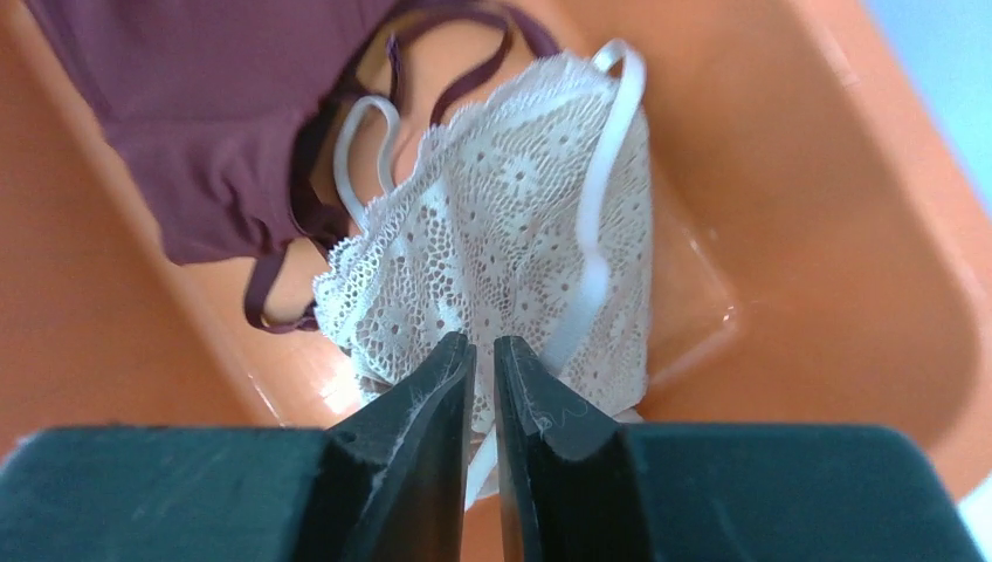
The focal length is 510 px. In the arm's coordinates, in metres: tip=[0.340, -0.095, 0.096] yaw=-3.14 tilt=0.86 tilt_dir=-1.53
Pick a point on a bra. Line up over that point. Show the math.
Bra: pixel (215, 82)
Where the gripper would land: (483, 338)
Offset right in the picture ~ -0.102 m
Offset up in the picture ~ 0.091 m
Picture right, in the arm's axes = (cos(yaw), sin(yaw)) = (cos(-3.14), sin(-3.14)) = (-1.000, -0.002)
Picture up, in the arm's axes = (-sin(yaw), cos(yaw)) = (0.002, -1.000)
Move = offset right * picture right + offset up * picture up = -0.102 * (-1.000, -0.002) + 0.091 * (0.002, -1.000) = (0.102, -0.091) m
Goal = tip + move = (0.340, -0.095) + (0.102, -0.091) = (0.442, -0.186) m
Distance to move = sqrt(0.102**2 + (-0.091)**2) = 0.137 m
Lined up before the move (within 0.02 m)? 0.137 >= 0.02, so no
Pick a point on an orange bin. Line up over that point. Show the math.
Orange bin: pixel (825, 268)
Where the gripper would land: (483, 338)
Offset right in the picture ~ 0.114 m
Offset up in the picture ~ 0.022 m
Picture right, in the arm's axes = (cos(yaw), sin(yaw)) = (cos(-3.14), sin(-3.14)) = (-1.000, -0.002)
Picture up, in the arm's axes = (-sin(yaw), cos(yaw)) = (0.002, -1.000)
Move = offset right * picture right + offset up * picture up = 0.114 * (-1.000, -0.002) + 0.022 * (0.002, -1.000) = (-0.114, -0.022) m
Goal = tip + move = (0.340, -0.095) + (-0.114, -0.022) = (0.226, -0.117) m
Distance to move = sqrt((-0.114)**2 + (-0.022)**2) = 0.116 m
Lined up before the move (within 0.02 m)? 0.116 >= 0.02, so no
